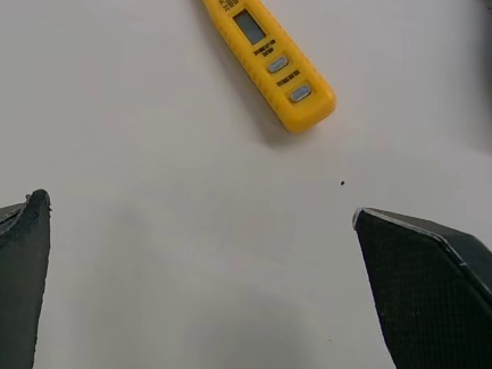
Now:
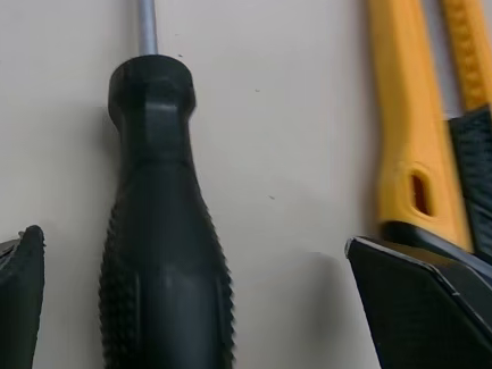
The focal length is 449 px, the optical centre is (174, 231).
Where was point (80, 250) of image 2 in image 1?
[480, 83]
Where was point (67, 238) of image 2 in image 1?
[469, 77]
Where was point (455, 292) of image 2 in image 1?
on the gripper
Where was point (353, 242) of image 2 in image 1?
on the gripper
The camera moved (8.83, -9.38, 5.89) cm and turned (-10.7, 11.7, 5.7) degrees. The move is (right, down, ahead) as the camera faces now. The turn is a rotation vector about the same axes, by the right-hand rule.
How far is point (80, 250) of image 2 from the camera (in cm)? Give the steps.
Match in image 1: (480, 83)
Lens distortion: too large to triangulate
Depth ≈ 9.9 cm
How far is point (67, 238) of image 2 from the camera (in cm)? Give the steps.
Match in image 1: (469, 77)
Lens distortion: too large to triangulate
Depth ≈ 10.0 cm
